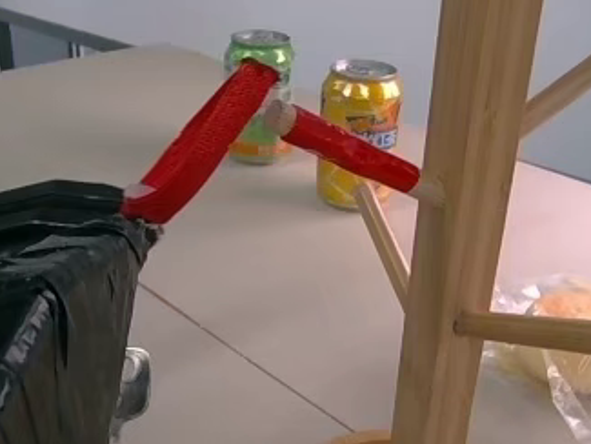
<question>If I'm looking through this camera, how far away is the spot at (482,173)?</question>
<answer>The spot at (482,173) is at a depth of 20.4 cm.</answer>
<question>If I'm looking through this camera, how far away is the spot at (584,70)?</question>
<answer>The spot at (584,70) is at a depth of 21.3 cm.</answer>
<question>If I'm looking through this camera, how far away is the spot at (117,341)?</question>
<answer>The spot at (117,341) is at a depth of 9.2 cm.</answer>
